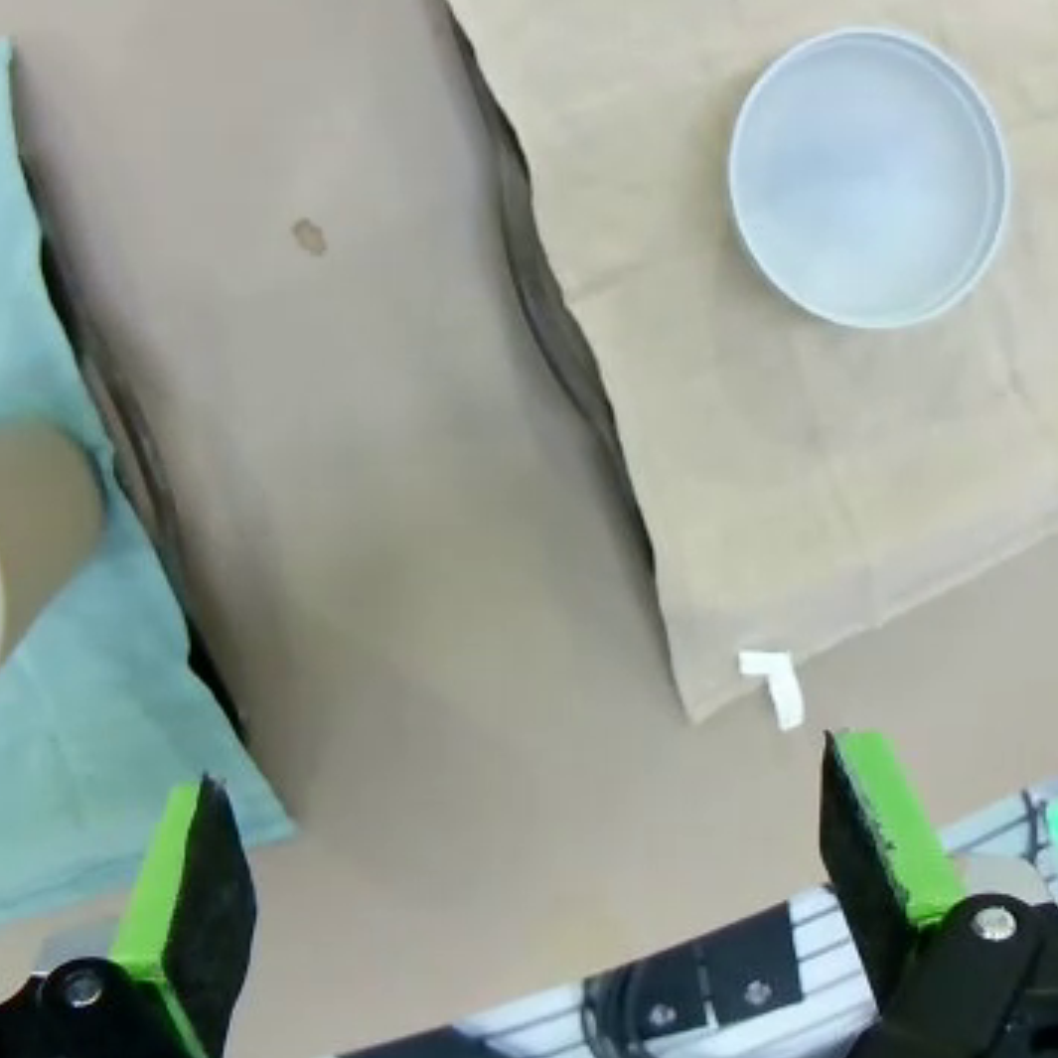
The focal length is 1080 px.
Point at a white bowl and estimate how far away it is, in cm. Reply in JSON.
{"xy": [865, 147], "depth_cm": 42.9}
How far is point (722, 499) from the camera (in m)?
0.433
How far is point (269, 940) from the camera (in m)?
0.440
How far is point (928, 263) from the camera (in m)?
0.416
